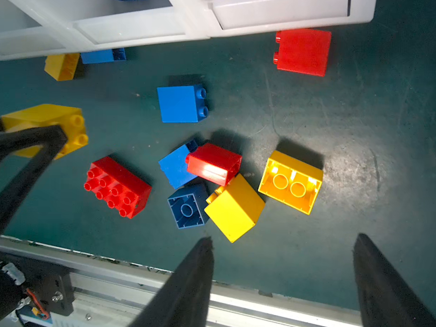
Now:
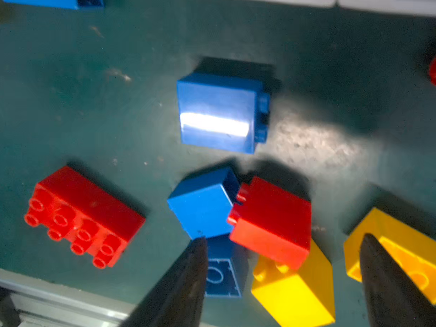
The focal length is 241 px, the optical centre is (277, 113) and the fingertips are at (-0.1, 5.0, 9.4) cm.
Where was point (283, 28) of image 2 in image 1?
[206, 54]
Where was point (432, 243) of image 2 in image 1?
[309, 167]
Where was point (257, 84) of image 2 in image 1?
[197, 83]
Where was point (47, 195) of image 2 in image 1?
[96, 169]
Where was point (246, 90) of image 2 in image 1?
[189, 86]
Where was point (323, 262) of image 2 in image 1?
[249, 189]
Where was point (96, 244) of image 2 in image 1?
[121, 198]
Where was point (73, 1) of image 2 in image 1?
[112, 57]
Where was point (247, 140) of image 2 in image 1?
[194, 116]
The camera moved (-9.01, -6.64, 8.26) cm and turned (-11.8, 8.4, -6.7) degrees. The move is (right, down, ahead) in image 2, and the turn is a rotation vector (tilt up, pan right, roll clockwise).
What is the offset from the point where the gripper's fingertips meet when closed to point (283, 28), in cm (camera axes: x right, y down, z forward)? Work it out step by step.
Match in image 1: (206, 54)
Lens distortion: small
With the camera's turn undone = (206, 54) rotated by (11.8, -8.4, 6.7) degrees = (169, -19)
Disparity in x = 169 - 283 = -114 px
Pixels from centre = 169 - 277 = -108 px
Depth = (focal length * move right - pixels from centre * move ahead) / disparity = (241 * (-9.01) - (-108) * 8.26) / (-114) = (-2171.41 - (-892.08)) / (-114) = -1279.33 / (-114) = 11.2 cm
Right of the camera ≈ 0.3 cm
Down from the camera ≈ -3.7 cm
Offset = (right, down, depth) - fingertips = (0.3, -3.7, 11.2) - (-0.1, 5.0, 9.4) = (0.4, -8.7, 1.8) cm
Would the fingertips close on that exact spot? no
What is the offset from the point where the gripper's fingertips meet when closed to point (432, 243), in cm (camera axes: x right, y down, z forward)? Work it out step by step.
Match in image 1: (309, 167)
Lens distortion: small
With the camera's turn undone = (309, 167) rotated by (11.8, -8.4, 6.7) degrees = (270, 118)
Disparity in x = 270 - 432 = -162 px
Pixels from centre = 270 - 277 = -7 px
Depth = (focal length * move right - pixels from centre * move ahead) / disparity = (241 * (-9.01) - (-7) * 8.26) / (-162) = (-2171.41 - (-57.82)) / (-162) = -2113.59 / (-162) = 13.0 cm
Right of the camera ≈ 8.4 cm
Down from the camera ≈ 6.6 cm
Offset = (right, down, depth) - fingertips = (8.4, 6.6, 13.0) - (-0.1, 5.0, 9.4) = (8.5, 1.6, 3.6) cm
Would the fingertips close on that exact spot? no
